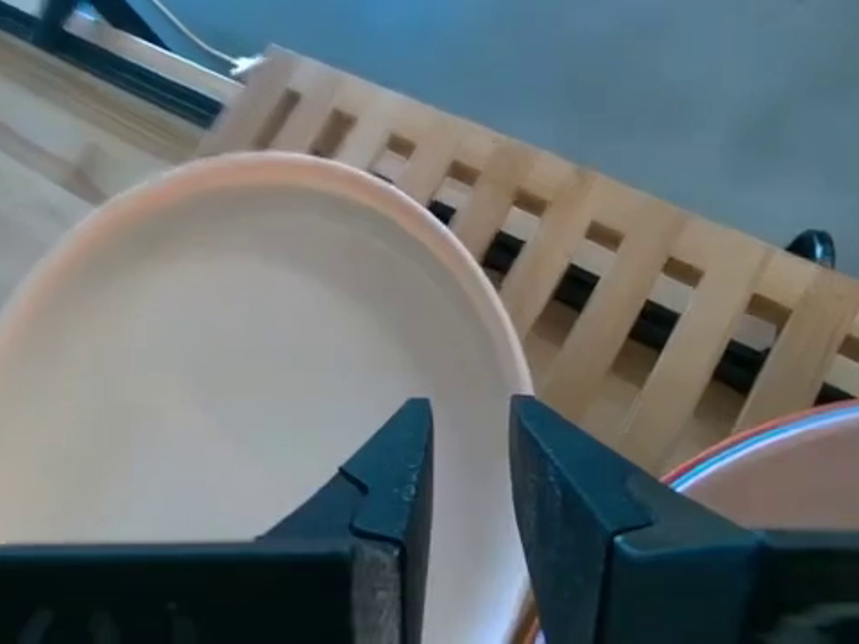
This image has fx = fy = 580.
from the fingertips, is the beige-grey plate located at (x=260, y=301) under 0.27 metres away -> Yes
